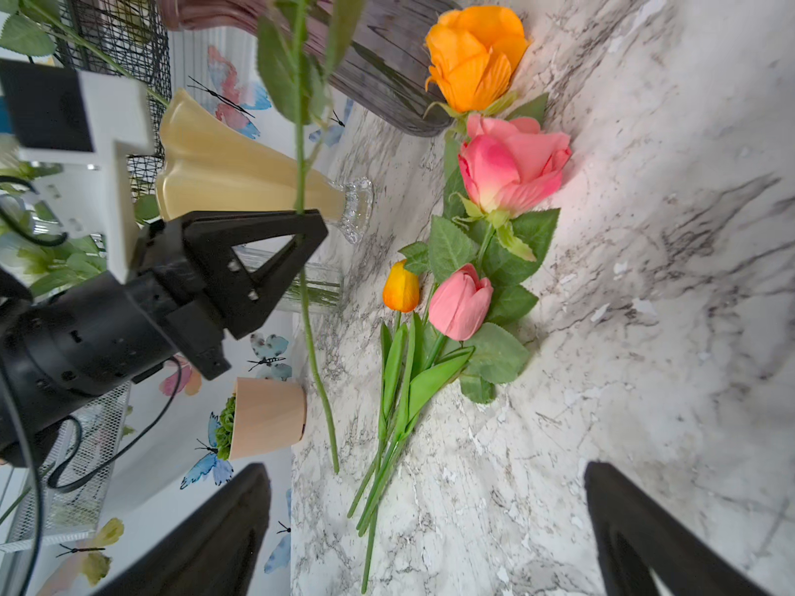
Operator: To grab the orange tulip at pixel (401, 286), do I steer left or right?
Robot: left
Operator: what's the forward distance to the orange tulip at pixel (401, 286) from the fingertips along the tool axis
Answer in centimetres.
Robot: 21.2
